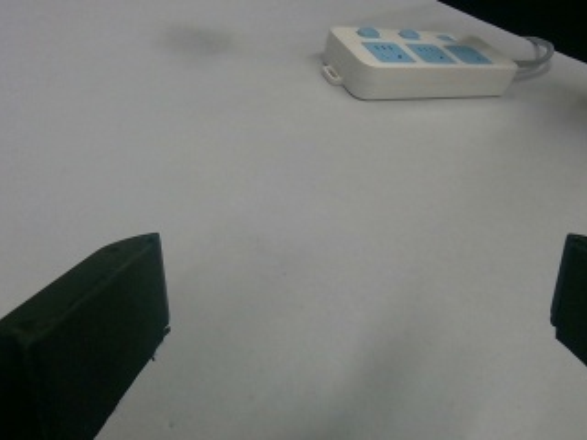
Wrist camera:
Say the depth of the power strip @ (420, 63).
0.300 meters.
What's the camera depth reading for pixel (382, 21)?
0.433 meters.
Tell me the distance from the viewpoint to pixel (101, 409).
0.070 meters.
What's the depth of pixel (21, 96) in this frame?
0.237 meters.
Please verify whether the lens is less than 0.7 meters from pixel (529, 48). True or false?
True.
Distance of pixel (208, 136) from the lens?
0.240 meters.
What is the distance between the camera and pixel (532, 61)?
0.417 meters.
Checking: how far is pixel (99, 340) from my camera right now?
0.069 meters.
